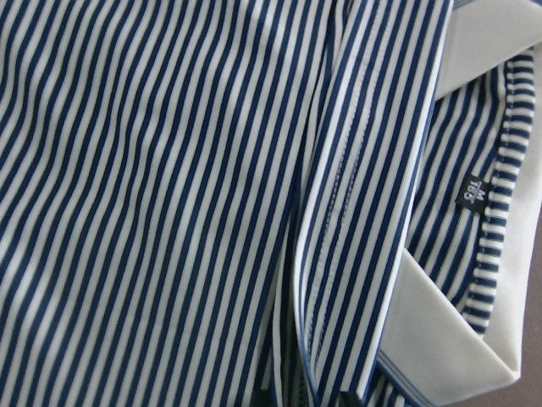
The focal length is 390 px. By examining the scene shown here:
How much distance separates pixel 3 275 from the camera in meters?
0.157

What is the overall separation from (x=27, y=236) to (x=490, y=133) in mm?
206

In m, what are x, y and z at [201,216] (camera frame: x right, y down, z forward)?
(-0.030, 0.006, 0.166)

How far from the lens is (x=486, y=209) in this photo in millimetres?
171

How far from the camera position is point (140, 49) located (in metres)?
0.173

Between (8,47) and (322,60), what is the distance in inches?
5.40

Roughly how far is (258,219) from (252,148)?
0.100 ft

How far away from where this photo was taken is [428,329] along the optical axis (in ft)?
0.533

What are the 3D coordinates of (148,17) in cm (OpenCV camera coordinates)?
(-5.6, -8.3, 17.6)

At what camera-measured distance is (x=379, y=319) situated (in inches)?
6.29

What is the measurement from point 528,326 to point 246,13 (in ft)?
0.628

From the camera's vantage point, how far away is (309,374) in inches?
6.14

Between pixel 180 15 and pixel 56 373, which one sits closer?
pixel 56 373

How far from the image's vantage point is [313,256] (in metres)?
0.165

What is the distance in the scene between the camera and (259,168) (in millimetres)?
168

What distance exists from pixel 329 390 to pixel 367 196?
0.082 meters

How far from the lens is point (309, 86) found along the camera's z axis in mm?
175

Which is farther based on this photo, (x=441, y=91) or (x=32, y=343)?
(x=441, y=91)

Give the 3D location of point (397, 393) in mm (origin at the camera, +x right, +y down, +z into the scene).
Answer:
(52, 79, 162)

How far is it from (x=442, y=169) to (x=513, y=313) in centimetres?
6.9

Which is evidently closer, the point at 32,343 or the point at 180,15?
the point at 32,343
